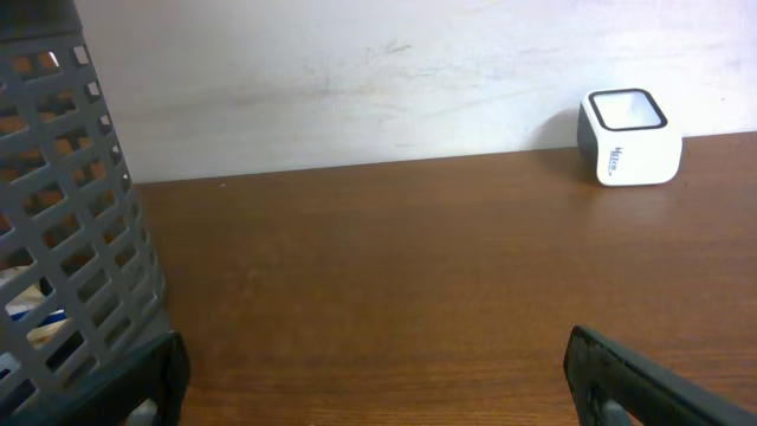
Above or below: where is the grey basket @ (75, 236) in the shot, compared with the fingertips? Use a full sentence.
In the shot, the grey basket @ (75, 236) is above the fingertips.

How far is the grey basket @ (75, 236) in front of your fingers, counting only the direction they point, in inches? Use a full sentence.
The axial distance from the jaws to the grey basket @ (75, 236) is 5.6 inches.

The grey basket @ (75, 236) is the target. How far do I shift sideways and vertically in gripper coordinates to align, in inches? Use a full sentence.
The sideways and vertical offset from the gripper's axis to the grey basket @ (75, 236) is 7.7 inches left and 1.9 inches down.

